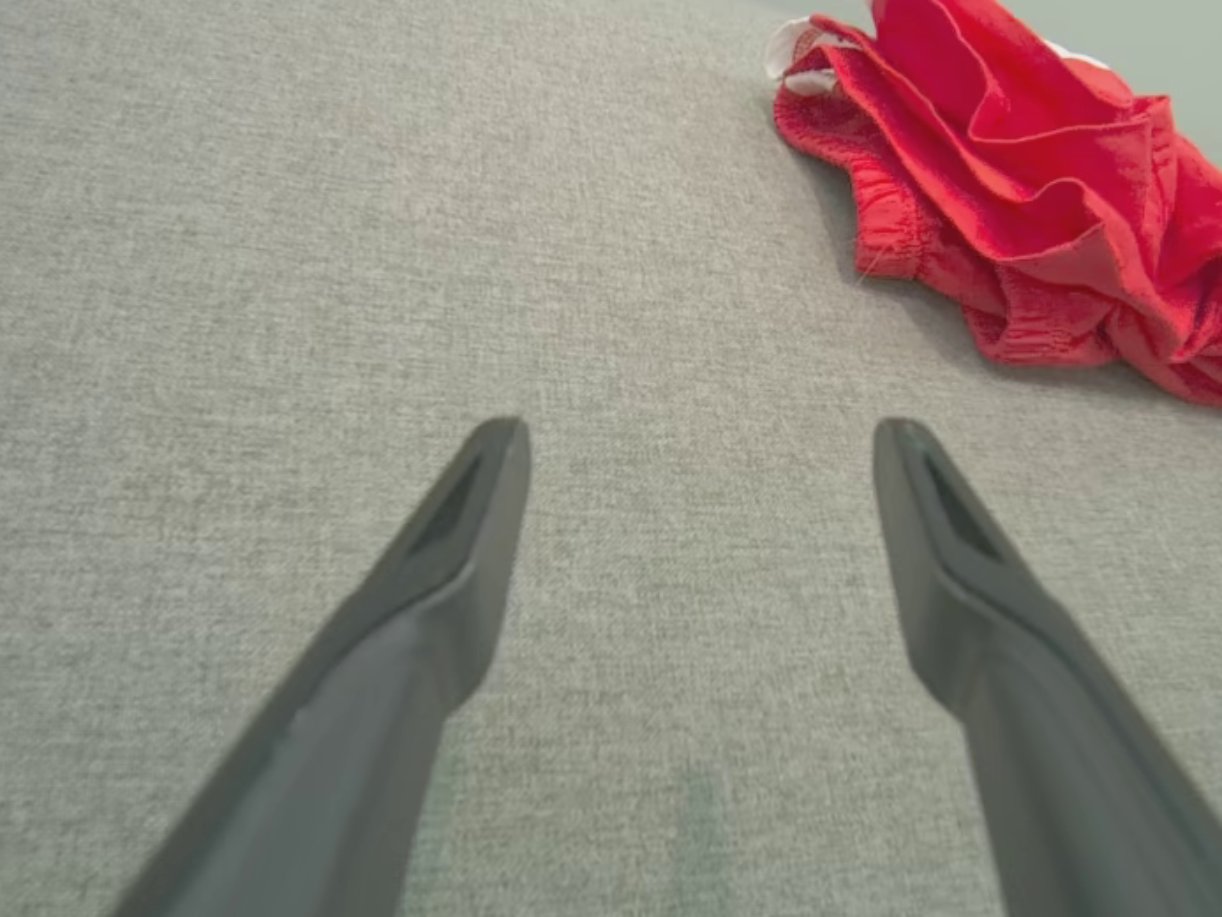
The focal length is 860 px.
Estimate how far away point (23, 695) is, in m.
0.122
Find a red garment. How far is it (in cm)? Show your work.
Position in the image: (1039, 194)
Endpoints: (970, 325), (1132, 95)
Apparent size = sqrt((1132 - 970)^2 + (325 - 95)^2) = 281 px
Actual size ≈ 7.6 cm
Depth = focal length * actual size / apparent size = 860 * 7.6 / 281 = 23.3 cm
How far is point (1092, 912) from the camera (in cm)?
6.1
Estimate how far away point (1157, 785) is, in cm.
6.6
